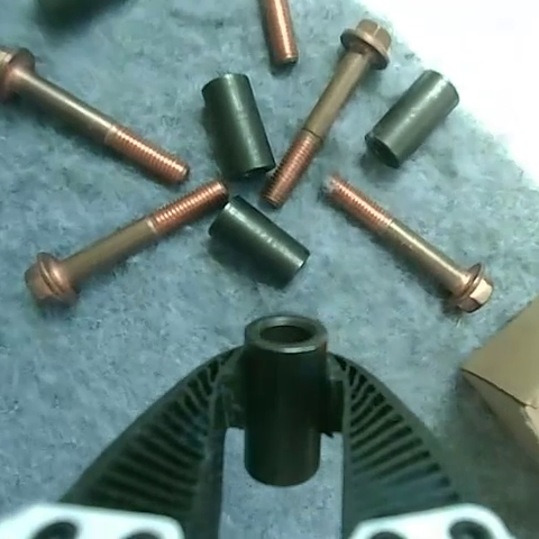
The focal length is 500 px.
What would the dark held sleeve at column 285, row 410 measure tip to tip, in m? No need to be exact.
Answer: Best guess, 0.04 metres.
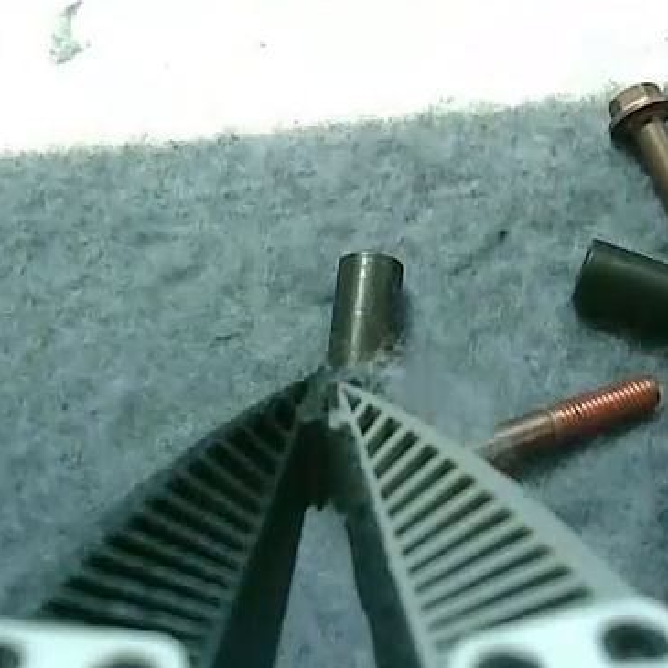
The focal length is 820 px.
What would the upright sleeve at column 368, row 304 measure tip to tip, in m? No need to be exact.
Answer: Best guess, 0.03 metres.
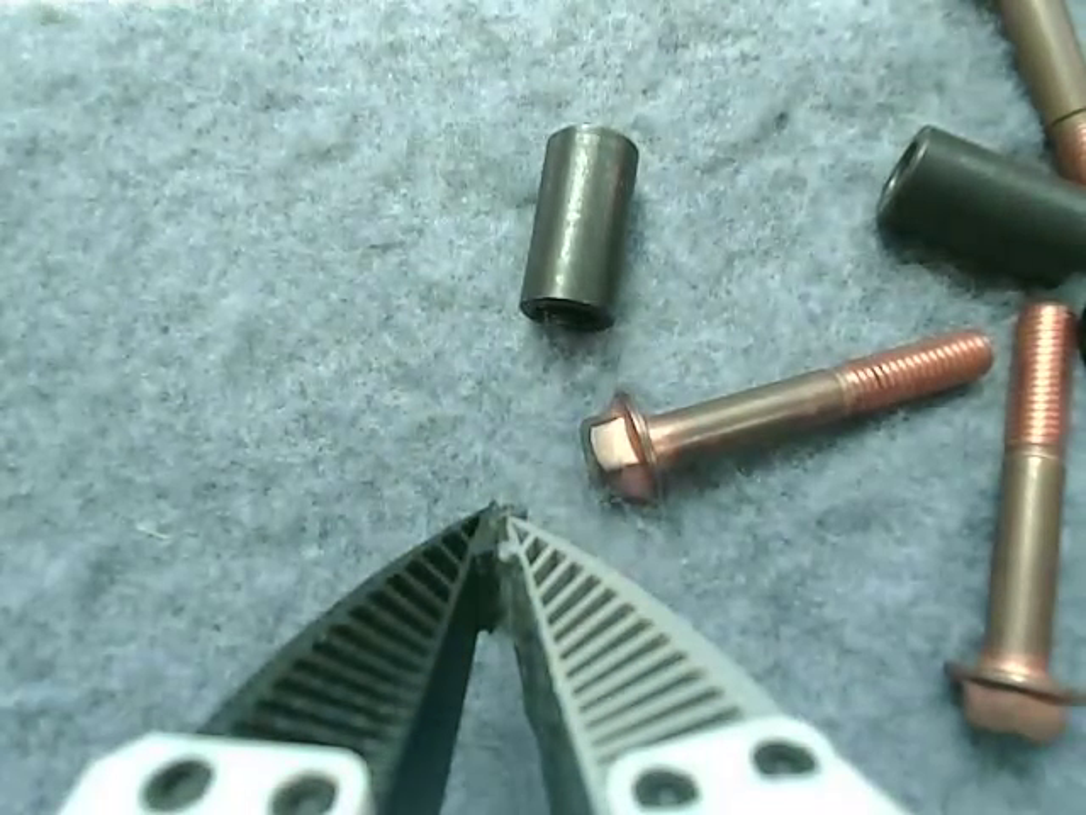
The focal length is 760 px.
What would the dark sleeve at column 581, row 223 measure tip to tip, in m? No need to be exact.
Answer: Best guess, 0.04 metres.
